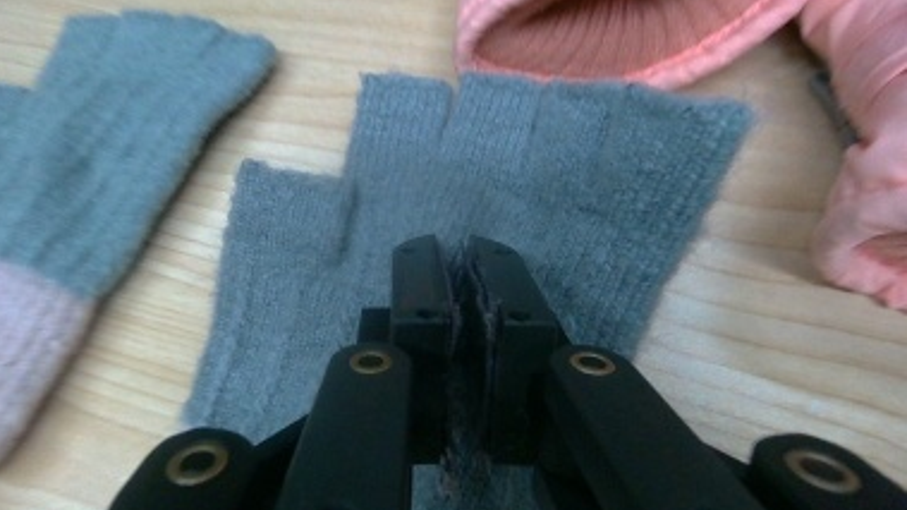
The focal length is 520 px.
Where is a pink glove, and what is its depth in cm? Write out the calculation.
Position in the image: (652, 27)
Endpoints: (458, 29), (774, 29)
Apparent size = 774 - 458 = 316 px
Actual size: about 8.2 cm
Depth = focal length * actual size / apparent size = 520 * 8.2 / 316 = 13.5 cm
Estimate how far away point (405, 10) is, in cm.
18.7
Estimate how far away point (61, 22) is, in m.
0.21
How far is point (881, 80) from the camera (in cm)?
11.3
